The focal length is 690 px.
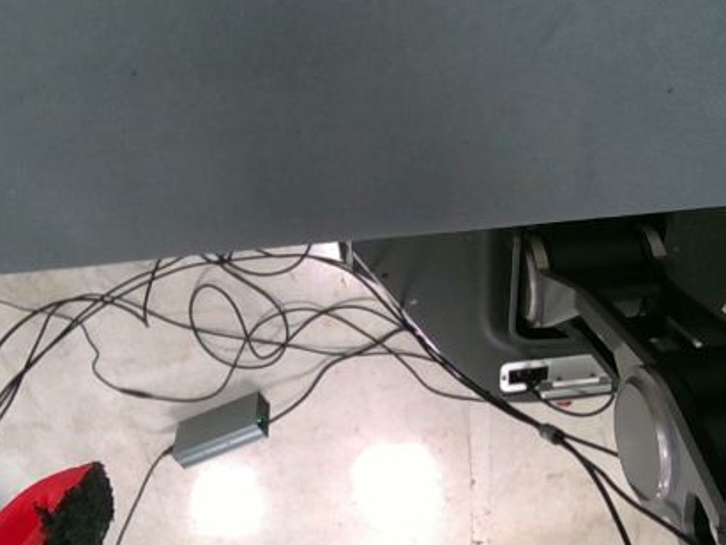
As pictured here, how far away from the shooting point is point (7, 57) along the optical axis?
19.2 centimetres

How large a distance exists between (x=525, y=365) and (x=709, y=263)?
0.281 m

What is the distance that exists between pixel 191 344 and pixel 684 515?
1.030m

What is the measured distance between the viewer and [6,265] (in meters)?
0.226

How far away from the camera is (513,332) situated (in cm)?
96.5

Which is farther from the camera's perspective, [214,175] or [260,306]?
[260,306]

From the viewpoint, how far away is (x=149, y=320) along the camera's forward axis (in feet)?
4.280

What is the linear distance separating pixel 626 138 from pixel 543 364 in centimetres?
82.4

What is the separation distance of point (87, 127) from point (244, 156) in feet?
0.152

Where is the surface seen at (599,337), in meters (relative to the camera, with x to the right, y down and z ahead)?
(0.251, 0.070, 0.727)

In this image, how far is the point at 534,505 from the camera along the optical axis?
168.3 centimetres

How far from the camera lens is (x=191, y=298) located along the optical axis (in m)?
1.281

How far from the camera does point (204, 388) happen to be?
1408 millimetres

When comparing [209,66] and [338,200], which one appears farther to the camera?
[338,200]

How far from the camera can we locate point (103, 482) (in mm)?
91

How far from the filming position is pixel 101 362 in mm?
1357

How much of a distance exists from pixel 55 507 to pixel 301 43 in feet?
0.496

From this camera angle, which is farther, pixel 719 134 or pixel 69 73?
pixel 719 134

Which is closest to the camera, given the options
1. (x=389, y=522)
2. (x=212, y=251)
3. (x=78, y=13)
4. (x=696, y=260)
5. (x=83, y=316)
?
(x=78, y=13)

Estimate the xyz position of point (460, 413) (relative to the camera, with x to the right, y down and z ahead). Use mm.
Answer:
(213, 311, 1491)

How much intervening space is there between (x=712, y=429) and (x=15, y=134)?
48.1cm

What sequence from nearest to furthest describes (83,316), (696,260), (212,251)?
(212,251)
(696,260)
(83,316)

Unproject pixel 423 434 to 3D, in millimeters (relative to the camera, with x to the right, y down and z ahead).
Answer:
(134, 365, 1518)
